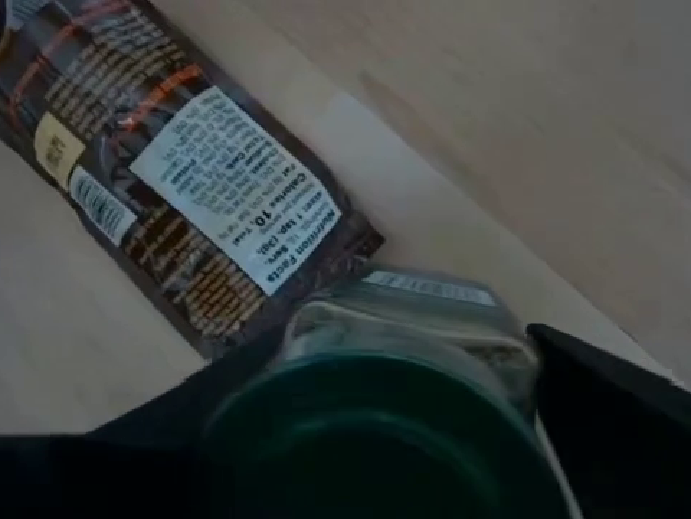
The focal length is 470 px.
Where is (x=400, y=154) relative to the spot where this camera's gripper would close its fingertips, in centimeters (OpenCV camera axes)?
(0.3, -5.3, 4.4)

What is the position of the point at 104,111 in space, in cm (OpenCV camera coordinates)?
(-7.5, -4.6, 14.8)

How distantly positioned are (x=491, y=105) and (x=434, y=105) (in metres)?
0.018

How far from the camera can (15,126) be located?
0.500 ft

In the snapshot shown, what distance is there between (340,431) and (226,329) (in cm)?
10.8

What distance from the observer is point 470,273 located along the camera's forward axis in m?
0.150

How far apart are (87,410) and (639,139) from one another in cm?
21.5

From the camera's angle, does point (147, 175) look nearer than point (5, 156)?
Yes

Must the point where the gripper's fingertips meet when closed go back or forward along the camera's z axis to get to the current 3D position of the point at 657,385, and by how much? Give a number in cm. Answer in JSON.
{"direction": "back", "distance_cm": 3.8}

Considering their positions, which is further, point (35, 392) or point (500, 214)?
point (35, 392)

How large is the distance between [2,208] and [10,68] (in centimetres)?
6.0

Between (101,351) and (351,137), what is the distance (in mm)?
122

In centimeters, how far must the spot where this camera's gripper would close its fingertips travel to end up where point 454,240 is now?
5.3

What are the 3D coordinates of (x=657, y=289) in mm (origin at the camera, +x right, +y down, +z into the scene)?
(96, 9, 139)

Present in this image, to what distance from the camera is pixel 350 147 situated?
0.510 feet

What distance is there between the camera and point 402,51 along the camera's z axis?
15.0 cm

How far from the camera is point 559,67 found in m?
0.141

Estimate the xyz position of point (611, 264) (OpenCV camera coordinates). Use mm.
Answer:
(83, 2, 142)

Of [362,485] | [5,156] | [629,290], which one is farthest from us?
[5,156]

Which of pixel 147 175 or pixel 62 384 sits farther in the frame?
pixel 62 384

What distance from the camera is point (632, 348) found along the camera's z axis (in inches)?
5.59

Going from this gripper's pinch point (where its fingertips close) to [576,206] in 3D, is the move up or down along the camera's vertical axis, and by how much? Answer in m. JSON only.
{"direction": "up", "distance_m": 0.035}

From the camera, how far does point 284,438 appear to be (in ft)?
0.193

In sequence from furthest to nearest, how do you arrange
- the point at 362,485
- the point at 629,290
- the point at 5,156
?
the point at 5,156
the point at 629,290
the point at 362,485

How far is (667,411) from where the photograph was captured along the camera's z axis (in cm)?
6.2

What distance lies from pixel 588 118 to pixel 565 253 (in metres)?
0.042

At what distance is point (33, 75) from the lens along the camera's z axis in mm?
147
